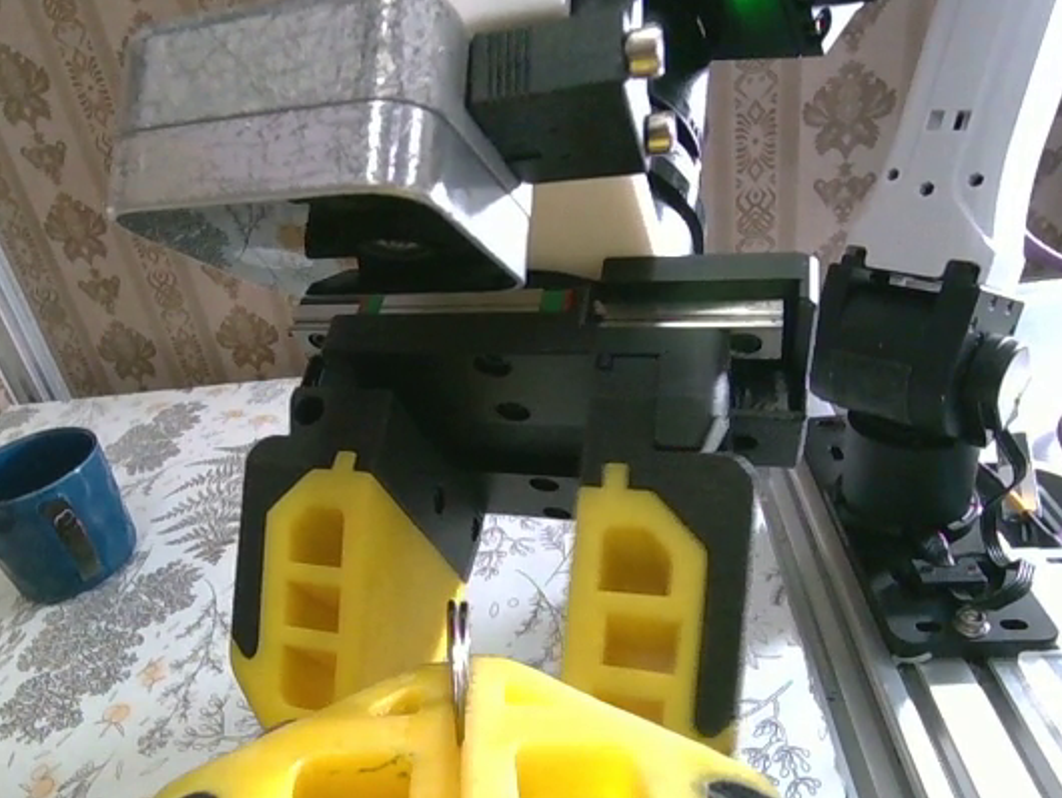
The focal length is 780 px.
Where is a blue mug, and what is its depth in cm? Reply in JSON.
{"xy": [43, 502], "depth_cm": 46.6}
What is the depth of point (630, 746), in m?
0.070
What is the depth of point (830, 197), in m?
0.643
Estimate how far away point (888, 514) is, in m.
0.403
